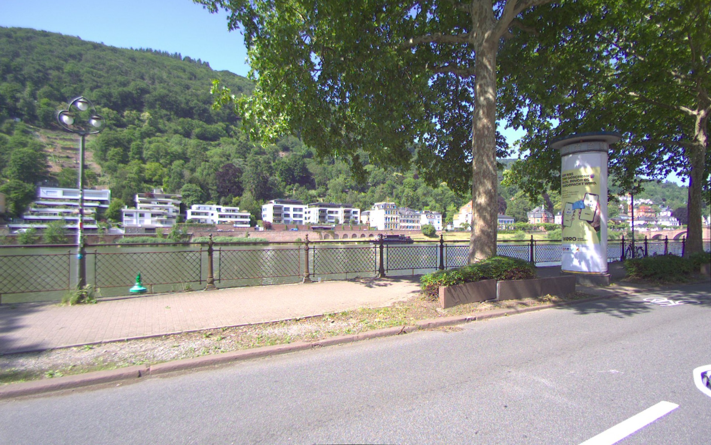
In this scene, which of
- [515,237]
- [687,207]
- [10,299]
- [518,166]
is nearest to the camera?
[10,299]

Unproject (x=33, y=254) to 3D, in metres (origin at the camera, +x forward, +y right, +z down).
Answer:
(7.25, -6.46, 0.57)

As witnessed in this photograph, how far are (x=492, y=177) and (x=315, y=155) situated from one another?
454 centimetres

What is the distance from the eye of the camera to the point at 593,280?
10.6 metres

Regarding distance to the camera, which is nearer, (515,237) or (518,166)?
(515,237)

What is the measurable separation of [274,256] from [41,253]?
4792mm

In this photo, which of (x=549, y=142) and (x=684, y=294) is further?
(x=549, y=142)

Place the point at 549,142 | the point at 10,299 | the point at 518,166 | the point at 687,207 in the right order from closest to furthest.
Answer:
the point at 10,299 → the point at 549,142 → the point at 687,207 → the point at 518,166

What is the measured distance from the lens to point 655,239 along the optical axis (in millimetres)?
21057

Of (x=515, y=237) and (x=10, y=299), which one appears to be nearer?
(x=10, y=299)

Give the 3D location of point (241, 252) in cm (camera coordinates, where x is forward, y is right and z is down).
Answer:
(924, -296, 67)

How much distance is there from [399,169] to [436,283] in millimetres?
11218

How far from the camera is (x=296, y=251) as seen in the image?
32.2 ft

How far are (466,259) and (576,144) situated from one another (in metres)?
5.55

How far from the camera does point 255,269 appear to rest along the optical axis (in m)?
9.37

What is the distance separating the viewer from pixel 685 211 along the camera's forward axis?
51.8 ft

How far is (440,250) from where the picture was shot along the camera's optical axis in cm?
1264

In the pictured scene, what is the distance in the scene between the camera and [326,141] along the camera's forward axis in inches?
359

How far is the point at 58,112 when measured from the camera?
7.08m

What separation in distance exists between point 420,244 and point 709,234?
25780 mm

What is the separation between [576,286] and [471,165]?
171 inches

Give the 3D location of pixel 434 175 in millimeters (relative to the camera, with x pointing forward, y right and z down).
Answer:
(17861, 3745, -2320)

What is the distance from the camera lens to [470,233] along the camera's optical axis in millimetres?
9025
